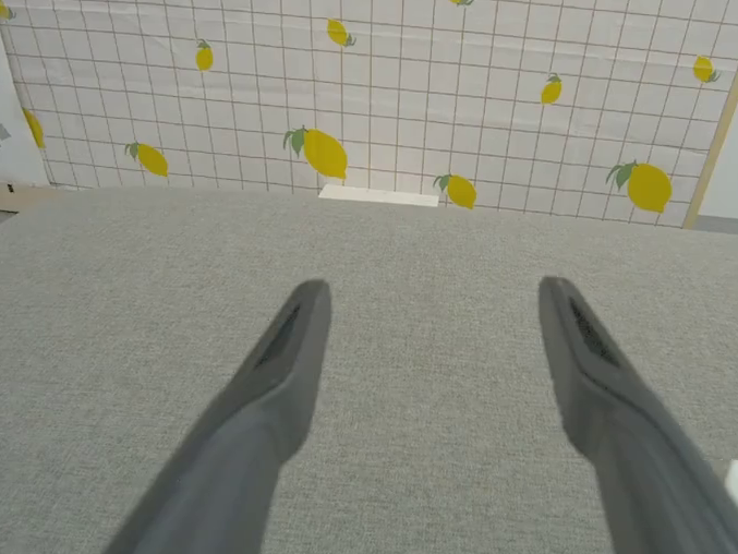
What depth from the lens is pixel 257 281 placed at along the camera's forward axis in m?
0.37

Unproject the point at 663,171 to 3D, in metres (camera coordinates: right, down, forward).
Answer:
(0.522, -0.188, 0.900)

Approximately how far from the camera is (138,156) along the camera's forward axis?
107.3 centimetres

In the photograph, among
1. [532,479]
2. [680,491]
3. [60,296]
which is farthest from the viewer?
[60,296]

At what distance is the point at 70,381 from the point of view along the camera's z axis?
296mm

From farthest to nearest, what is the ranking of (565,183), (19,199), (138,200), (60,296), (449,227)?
(19,199) > (565,183) > (138,200) > (449,227) > (60,296)

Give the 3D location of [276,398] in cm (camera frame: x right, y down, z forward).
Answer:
(-1.4, 1.9, 8.6)

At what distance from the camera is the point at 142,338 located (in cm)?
32.5

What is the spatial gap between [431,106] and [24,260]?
0.68 metres

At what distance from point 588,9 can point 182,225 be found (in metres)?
0.70

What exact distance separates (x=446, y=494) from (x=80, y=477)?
16.2 cm

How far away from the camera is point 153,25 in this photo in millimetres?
918

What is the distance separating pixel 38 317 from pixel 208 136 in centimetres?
74.2

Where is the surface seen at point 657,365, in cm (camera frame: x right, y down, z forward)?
(16.6, 5.1, 29.5)

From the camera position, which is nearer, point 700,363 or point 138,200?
point 700,363

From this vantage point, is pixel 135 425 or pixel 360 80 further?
pixel 360 80

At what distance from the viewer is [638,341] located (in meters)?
0.31

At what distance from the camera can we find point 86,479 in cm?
24.6

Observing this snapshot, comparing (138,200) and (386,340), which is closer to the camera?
(386,340)

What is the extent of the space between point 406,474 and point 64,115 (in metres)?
1.08

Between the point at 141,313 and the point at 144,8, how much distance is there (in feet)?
2.52

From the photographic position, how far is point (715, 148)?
86.2cm

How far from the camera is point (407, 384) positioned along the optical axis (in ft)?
0.95
